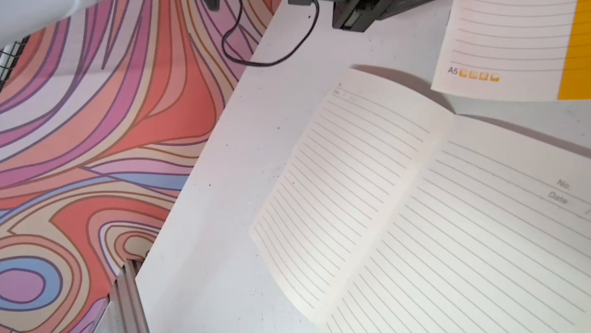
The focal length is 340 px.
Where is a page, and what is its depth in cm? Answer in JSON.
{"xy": [369, 138], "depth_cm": 33.0}
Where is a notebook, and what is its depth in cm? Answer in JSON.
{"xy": [584, 19], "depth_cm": 23.0}
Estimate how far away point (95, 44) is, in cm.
49.9
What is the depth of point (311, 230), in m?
0.343
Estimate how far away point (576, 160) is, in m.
0.209
